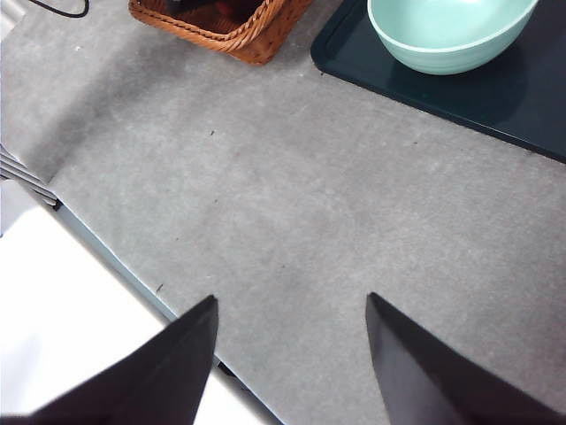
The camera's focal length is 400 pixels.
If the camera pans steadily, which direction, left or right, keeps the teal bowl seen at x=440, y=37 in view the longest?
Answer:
right
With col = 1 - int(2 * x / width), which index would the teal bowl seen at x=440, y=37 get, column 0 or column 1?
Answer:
column 0
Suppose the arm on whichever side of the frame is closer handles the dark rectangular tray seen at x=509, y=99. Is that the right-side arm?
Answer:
yes
